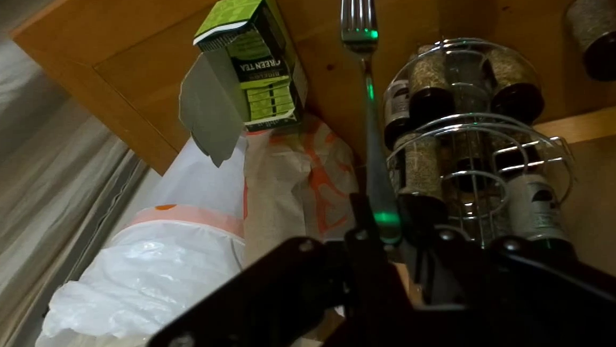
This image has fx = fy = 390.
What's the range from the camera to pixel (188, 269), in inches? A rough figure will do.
17
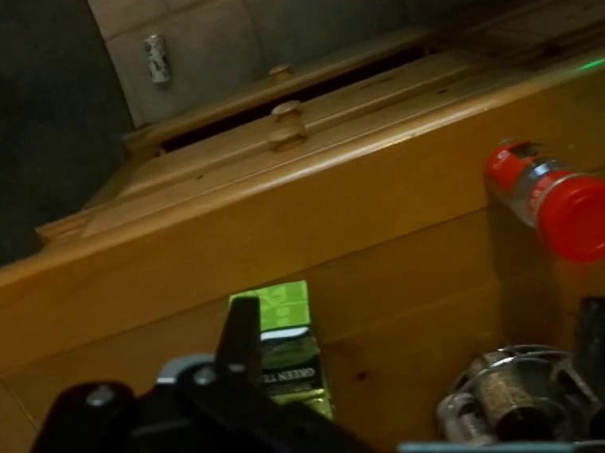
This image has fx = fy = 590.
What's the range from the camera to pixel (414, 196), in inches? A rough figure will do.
20
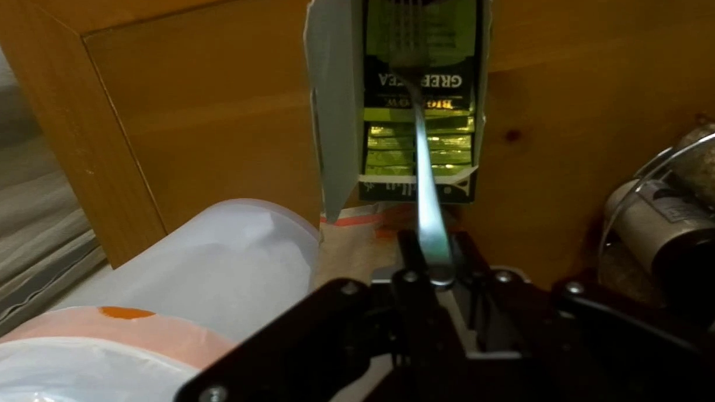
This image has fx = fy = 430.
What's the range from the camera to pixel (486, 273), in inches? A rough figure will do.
5
